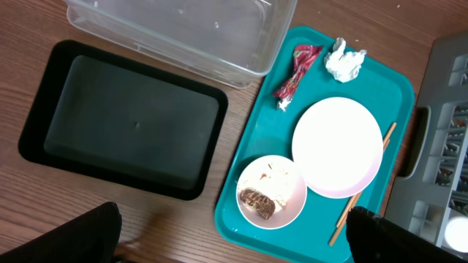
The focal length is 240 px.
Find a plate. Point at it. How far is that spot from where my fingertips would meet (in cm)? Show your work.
Where the fingertips would meet: at (232, 216), depth: about 9.5 cm
Plate: at (337, 139), depth: about 45.4 cm
Forward = object depth - fingertip depth = 45.4 - 9.5 = 35.9 cm
Right of the fingertips: about 19.8 cm
Down from the fingertips: about -2.0 cm
Total distance = sqrt(forward^2 + right^2 + down^2) = sqrt(35.9^2 + 19.8^2 + (-2.0)^2) = 41.0 cm
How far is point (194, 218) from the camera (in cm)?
40.8
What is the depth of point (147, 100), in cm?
39.6
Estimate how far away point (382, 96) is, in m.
0.48
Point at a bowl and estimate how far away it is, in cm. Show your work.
Location: (270, 176)
Edge pixels: (252, 162), (289, 224)
Apparent size = sqrt((289 - 252)^2 + (224 - 162)^2) = 72 px
Physical size: about 11.9 cm
Depth = focal length * physical size / apparent size = 240 * 11.9 / 72 = 39.7 cm
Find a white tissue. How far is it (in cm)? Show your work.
Location: (344, 63)
Edge pixels: (328, 53), (359, 69)
Apparent size = sqrt((359 - 328)^2 + (69 - 53)^2) = 35 px
Physical size: about 6.4 cm
Depth = focal length * physical size / apparent size = 240 * 6.4 / 35 = 43.9 cm
